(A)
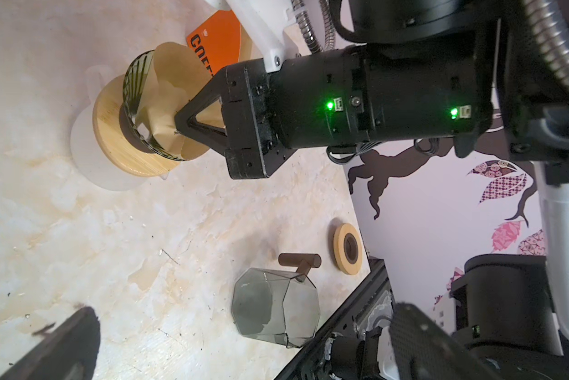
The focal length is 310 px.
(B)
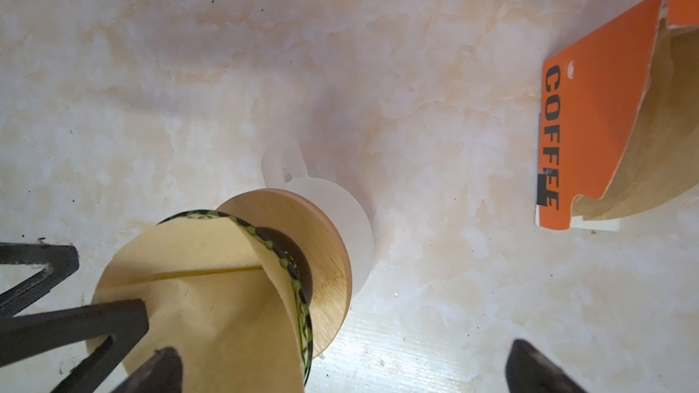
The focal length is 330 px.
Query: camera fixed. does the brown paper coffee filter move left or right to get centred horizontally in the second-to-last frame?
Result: Right.
